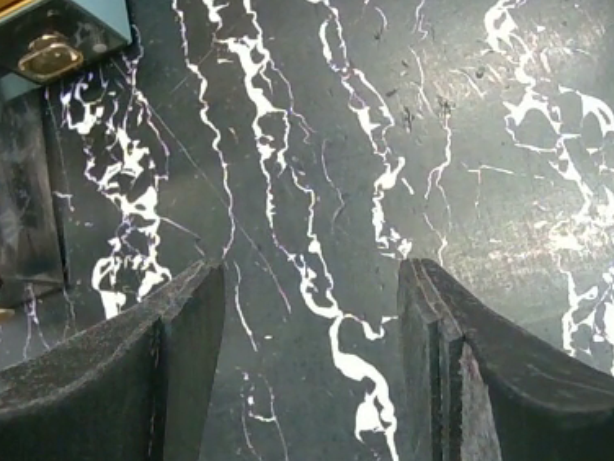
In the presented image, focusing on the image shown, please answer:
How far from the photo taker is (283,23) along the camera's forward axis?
1.329ft

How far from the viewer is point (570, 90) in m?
0.327

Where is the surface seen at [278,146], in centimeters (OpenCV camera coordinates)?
(-1.7, -5.1, 39.0)

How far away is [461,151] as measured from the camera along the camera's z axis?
0.345m

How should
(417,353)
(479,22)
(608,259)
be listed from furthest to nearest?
(479,22)
(608,259)
(417,353)

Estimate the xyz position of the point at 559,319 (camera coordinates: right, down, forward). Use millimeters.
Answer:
(124, 44, 311)

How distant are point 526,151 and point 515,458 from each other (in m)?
0.294

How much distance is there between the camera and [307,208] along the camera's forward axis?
375 millimetres

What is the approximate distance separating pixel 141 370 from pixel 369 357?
0.267 metres

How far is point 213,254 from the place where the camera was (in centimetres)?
39.5

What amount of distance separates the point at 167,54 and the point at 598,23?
0.273 m

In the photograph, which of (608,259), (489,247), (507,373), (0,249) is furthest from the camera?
(0,249)

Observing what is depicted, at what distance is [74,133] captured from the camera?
17.98 inches

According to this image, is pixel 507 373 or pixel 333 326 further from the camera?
pixel 333 326

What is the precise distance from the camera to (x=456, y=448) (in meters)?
0.088

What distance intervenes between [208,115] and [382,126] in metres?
0.118

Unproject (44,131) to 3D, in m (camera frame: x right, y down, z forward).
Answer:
(-0.188, -0.071, 0.469)

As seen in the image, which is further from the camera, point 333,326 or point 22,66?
point 22,66

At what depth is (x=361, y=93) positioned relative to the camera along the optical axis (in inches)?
14.74

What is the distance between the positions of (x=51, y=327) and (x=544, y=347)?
400 mm

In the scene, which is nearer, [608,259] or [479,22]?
[608,259]

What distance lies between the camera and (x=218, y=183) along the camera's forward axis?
1.320 ft

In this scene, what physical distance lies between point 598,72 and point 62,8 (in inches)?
12.44
